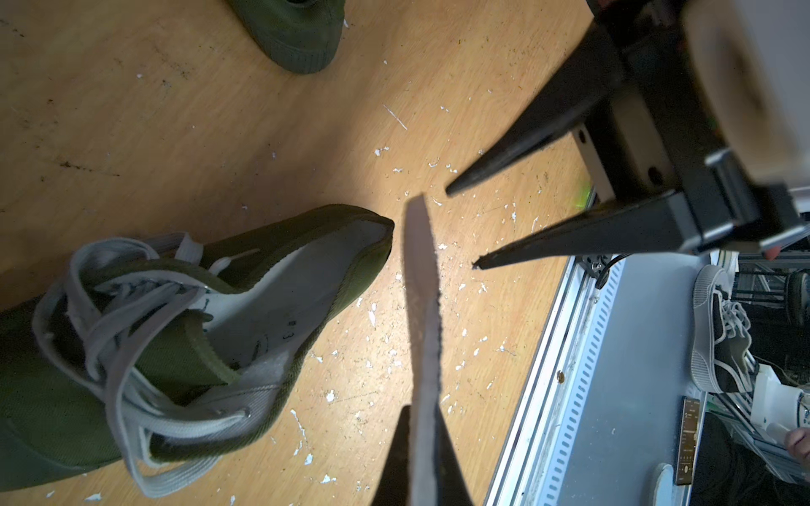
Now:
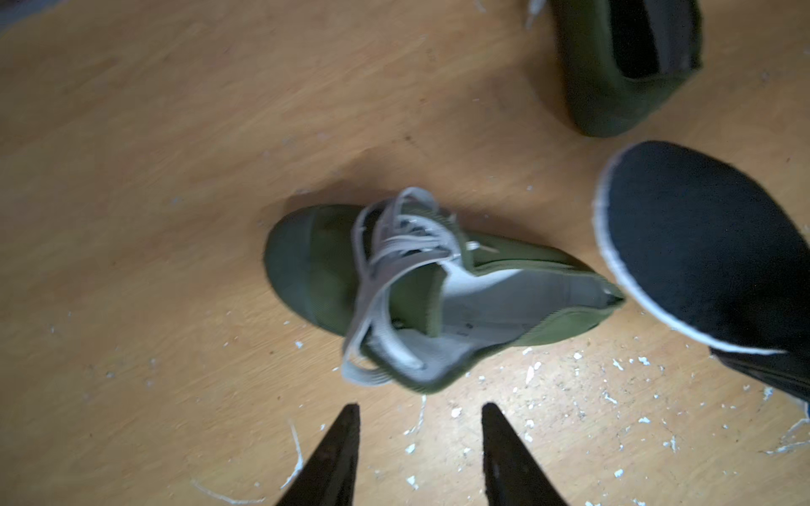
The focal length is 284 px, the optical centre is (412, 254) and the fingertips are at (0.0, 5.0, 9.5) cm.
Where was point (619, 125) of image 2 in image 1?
[320, 56]
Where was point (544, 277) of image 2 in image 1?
[332, 236]
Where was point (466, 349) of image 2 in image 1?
[286, 358]
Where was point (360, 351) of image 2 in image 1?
[157, 459]
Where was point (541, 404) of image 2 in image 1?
[393, 332]
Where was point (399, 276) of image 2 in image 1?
[134, 362]
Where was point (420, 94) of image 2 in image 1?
[40, 93]
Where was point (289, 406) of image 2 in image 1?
out of view
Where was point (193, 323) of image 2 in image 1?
out of view
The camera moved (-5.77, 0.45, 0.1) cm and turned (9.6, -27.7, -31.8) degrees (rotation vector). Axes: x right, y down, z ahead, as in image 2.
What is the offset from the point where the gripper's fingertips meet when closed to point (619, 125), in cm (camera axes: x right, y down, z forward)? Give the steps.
Match in image 1: (320, 56)
Lens distortion: small, but non-square pixels can throw off triangulation
Estimated depth ~ 23.6 cm
Right of the camera ~ 17.3 cm
Down from the camera ~ -10.1 cm
From the fingertips = (right, down, depth) - fingertips = (17.3, -10.1, 23.6) - (0.0, 5.0, 9.5) = (17.3, -15.1, 14.1) cm
Is that point where the fingertips would close? no
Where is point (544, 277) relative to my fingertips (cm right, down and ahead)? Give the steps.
Match in image 1: (332, 236)
Lens distortion: small
Without the rotation = (332, 236) rotated by (-9.6, 27.7, 31.8) degrees = (474, 281)
Disparity in x = 474 - 544 = -70 px
Pixels from centre = 474 - 412 = 62 px
Depth = (focal length * move right - pixels from centre * move ahead) / disparity = (284 * (-5.77) - 62 * 0.1) / (-70) = (-1638.68 - 6.2) / (-70) = -1644.88 / (-70) = 23.5 cm
Right of the camera = (x - centre x) * depth / focal length = (544 - 412) * 23.5 / 284 = 10.9 cm
Down from the camera = (y - centre y) * depth / focal length = (277 - 254) * 23.5 / 284 = 1.9 cm
From the fingertips = (right, down, depth) - fingertips = (10.9, 1.9, 23.5) - (0.0, 5.0, 9.5) = (10.9, -3.1, 14.0) cm
Is that point where the fingertips would close? no
